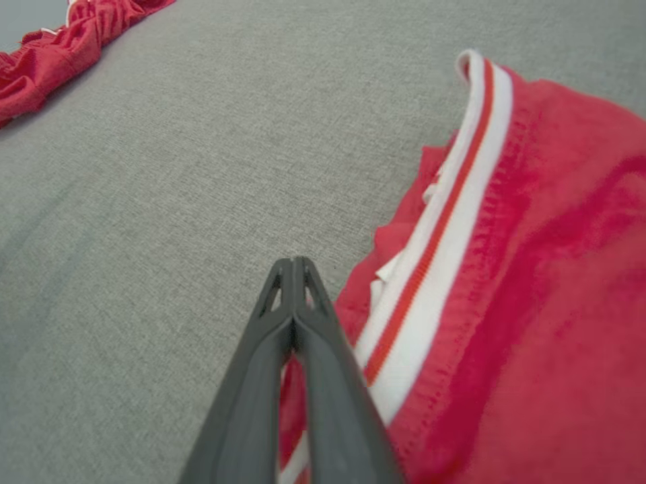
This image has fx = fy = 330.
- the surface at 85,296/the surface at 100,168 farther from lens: the surface at 100,168
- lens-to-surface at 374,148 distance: 15.5 cm
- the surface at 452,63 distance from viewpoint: 18.1 cm
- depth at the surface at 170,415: 11.4 cm
